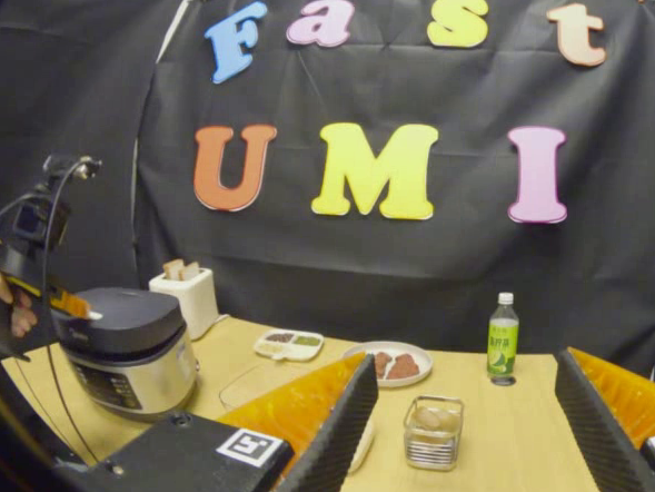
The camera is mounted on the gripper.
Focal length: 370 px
Question: How far does point (488, 124) sit from point (576, 9)?
1) 36.3 inches 2) 23.1 inches 3) 57.1 inches
Answer: 2)

Question: From this vantage point, how far off is point (387, 53)?
1) 26.3 inches 2) 51.5 inches 3) 72.2 inches 4) 36.8 inches
Answer: 4)

Question: How long would a straight line from point (648, 451) to point (599, 206) be?
1) 38.6 inches 2) 68.1 inches 3) 119.9 inches
Answer: 1)

Question: How far into the scene is point (576, 9), counting from the camera?
1) 18.0 inches 2) 41.6 inches 3) 27.4 inches 4) 11.9 inches
Answer: 3)

Question: Is it the case that point (648, 451) lies farther from the camera than point (599, 206)?
1) Yes 2) No
Answer: 2)

